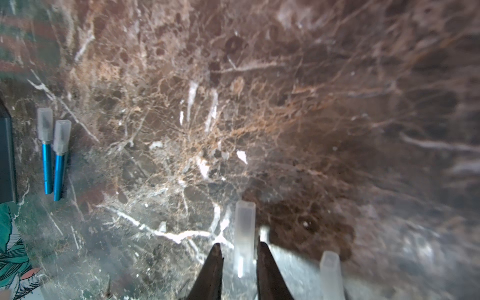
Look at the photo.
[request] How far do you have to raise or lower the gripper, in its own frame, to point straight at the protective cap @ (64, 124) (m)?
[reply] up 0.032 metres
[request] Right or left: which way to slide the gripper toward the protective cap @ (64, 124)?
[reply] left
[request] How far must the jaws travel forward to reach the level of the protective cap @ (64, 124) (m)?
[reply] approx. 0.118 metres
